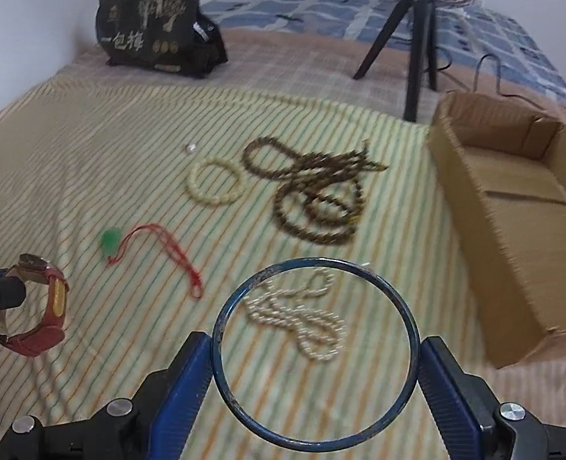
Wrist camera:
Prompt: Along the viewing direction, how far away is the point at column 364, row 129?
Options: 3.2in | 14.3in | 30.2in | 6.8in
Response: 14.3in

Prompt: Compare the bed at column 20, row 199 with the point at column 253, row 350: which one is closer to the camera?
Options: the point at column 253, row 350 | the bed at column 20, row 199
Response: the point at column 253, row 350

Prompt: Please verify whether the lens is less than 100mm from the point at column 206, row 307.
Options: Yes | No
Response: No

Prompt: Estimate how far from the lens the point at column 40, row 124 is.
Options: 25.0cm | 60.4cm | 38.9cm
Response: 38.9cm

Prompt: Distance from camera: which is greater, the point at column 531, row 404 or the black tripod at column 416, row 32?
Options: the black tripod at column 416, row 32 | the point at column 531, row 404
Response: the black tripod at column 416, row 32

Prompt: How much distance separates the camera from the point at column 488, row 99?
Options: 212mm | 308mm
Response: 308mm

